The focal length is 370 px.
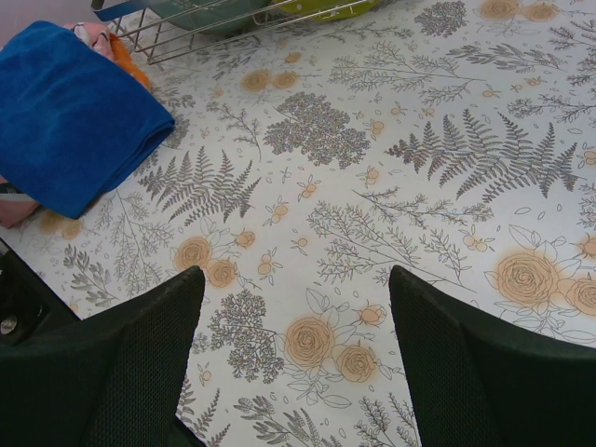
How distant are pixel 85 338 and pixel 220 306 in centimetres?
25.7

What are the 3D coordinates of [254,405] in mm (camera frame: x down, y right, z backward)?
(138, -34, -282)

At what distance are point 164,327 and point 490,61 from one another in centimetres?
40.6

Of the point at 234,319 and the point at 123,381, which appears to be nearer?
the point at 123,381

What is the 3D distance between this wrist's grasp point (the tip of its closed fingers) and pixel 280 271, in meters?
0.18

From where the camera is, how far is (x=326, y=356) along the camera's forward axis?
284 millimetres

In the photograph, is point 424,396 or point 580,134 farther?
point 580,134

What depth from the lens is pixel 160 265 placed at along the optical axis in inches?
14.45

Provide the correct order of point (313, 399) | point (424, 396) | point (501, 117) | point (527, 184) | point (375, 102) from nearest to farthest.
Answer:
point (424, 396), point (313, 399), point (527, 184), point (501, 117), point (375, 102)

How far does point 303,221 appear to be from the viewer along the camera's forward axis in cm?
34.6

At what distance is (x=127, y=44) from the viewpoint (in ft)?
1.92

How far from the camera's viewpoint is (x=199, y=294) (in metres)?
0.15

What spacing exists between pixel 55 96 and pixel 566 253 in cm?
54.6

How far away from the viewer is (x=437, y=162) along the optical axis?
13.17 inches

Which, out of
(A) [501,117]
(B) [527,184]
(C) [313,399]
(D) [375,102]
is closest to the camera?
(C) [313,399]

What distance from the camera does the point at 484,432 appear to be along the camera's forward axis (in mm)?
74

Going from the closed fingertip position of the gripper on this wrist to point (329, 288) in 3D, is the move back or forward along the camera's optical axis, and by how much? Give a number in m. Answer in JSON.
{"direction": "forward", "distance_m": 0.159}

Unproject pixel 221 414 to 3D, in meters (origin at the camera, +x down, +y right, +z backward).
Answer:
(0.147, -0.061, -0.285)

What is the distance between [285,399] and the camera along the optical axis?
27.8 cm

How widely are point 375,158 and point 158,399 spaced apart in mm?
300

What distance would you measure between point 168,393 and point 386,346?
0.20 metres

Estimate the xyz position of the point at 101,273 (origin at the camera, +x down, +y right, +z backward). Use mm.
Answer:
(48, -207, -384)

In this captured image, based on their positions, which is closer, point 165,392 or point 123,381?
point 123,381

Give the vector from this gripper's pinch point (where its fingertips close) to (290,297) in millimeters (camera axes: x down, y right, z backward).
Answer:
(41, -6, -165)

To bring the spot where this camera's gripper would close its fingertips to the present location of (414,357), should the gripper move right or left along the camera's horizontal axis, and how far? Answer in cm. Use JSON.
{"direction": "right", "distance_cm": 3.8}

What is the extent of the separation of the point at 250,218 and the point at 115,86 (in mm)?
240

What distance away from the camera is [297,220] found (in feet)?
1.14
